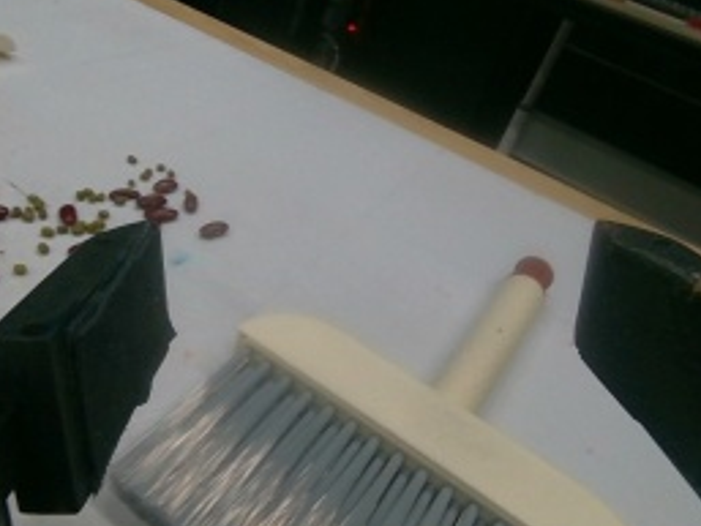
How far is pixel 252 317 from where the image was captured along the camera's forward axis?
10.40 inches

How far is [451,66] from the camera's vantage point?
5.824 feet

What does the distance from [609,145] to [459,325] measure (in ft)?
4.99

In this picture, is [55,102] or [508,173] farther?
[508,173]

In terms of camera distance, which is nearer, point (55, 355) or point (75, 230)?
point (55, 355)

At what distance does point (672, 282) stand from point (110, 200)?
277mm

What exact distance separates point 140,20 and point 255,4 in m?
1.26

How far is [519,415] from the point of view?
0.876 ft

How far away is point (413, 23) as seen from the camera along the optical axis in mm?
1791

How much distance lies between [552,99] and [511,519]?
63.92 inches

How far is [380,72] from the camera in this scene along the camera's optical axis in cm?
190.8

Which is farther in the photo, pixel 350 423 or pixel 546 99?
pixel 546 99

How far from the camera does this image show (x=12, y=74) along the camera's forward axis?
1.220 ft

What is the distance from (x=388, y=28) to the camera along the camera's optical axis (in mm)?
1841

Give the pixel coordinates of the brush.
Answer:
(402,426)

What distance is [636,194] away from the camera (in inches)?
65.24

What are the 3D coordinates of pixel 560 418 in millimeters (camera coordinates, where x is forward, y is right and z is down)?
(274, 94, 70)

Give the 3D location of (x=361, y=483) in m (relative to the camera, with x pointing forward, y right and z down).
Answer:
(0.208, 0.004, 0.076)
